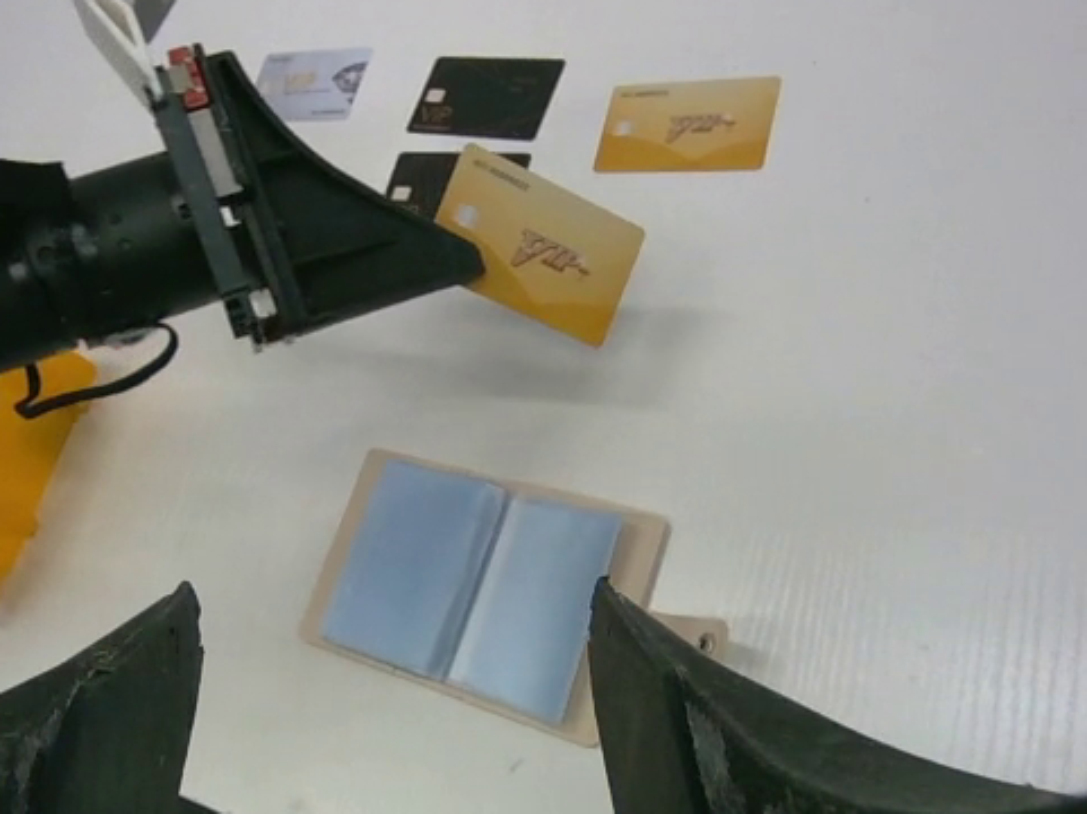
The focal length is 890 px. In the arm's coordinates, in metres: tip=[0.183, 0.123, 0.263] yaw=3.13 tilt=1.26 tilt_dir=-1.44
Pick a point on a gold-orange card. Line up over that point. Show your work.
Gold-orange card: pixel (561, 256)
Where the gripper would land: (660, 744)
Gap right in the picture ≈ -0.006 m
Gap up in the picture ≈ 0.183 m
Picture right, in the arm's axes = (cos(yaw), sin(yaw)) = (cos(3.13), sin(3.13)) = (-1.000, 0.012)
Picture up, in the arm's axes = (-sin(yaw), cos(yaw)) = (-0.012, -1.000)
Move = gap right × picture right + gap up × picture up = -0.006 × (-1.000, 0.012) + 0.183 × (-0.012, -1.000) = (0.004, -0.183) m
Goal = tip + move = (0.183, 0.123) + (0.004, -0.183) = (0.187, -0.060) m
Length of the move = √(0.004² + (-0.183)²) = 0.183 m
Lined up before moving (within 0.02 m)? 0.183 ≥ 0.02, so no
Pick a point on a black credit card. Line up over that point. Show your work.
Black credit card: pixel (419, 179)
Where the gripper would land: (660, 744)
Gap right in the picture ≈ -0.105 m
Gap up in the picture ≈ 0.319 m
Picture right, in the arm's axes = (cos(yaw), sin(yaw)) = (cos(3.13), sin(3.13)) = (-1.000, 0.012)
Picture up, in the arm's axes = (-sin(yaw), cos(yaw)) = (-0.012, -1.000)
Move = gap right × picture right + gap up × picture up = -0.105 × (-1.000, 0.012) + 0.319 × (-0.012, -1.000) = (0.101, -0.320) m
Goal = tip + move = (0.183, 0.123) + (0.101, -0.320) = (0.284, -0.197) m
Length of the move = √(0.101² + (-0.320)²) = 0.336 m
Lined up before moving (within 0.02 m)? 0.336 ≥ 0.02, so no
